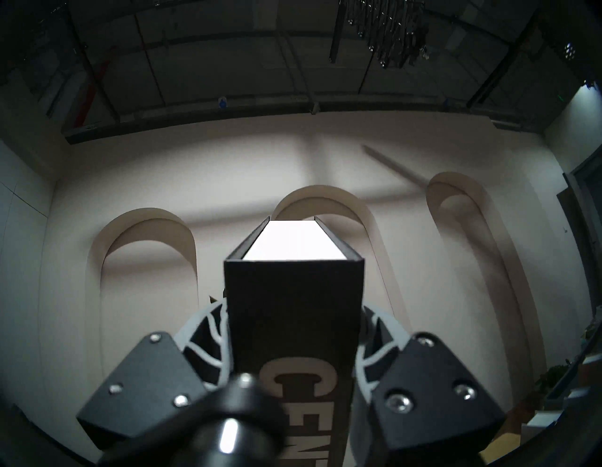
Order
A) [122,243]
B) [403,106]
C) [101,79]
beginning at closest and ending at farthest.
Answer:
[122,243]
[403,106]
[101,79]

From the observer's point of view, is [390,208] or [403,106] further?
[403,106]

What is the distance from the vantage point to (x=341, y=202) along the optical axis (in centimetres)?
191.4

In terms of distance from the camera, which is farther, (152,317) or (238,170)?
(238,170)

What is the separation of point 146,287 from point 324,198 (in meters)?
1.522

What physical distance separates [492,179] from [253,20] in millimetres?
3463

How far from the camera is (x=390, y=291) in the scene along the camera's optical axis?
5.262 feet

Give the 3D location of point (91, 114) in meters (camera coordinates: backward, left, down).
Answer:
(-2.493, 2.724, -1.573)

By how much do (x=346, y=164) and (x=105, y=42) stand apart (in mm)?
3595

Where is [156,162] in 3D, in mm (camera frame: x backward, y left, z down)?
(-1710, 1100, -552)

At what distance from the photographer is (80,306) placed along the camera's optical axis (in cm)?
123.8

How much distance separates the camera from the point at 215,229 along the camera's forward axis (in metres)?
1.540

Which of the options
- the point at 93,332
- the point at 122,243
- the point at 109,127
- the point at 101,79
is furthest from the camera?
the point at 101,79

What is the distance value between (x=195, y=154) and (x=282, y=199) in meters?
0.801

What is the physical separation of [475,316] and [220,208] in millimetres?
2166

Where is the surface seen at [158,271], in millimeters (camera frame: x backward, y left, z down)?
(-1568, 980, 288)

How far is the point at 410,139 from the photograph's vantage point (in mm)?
2057

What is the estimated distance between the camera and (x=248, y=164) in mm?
1773

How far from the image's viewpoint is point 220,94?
3459mm

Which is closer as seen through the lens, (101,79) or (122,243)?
(122,243)

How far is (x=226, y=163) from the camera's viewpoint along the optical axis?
176.1 centimetres

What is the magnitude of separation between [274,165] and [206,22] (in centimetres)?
251.3

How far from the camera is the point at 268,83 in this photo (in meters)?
3.462
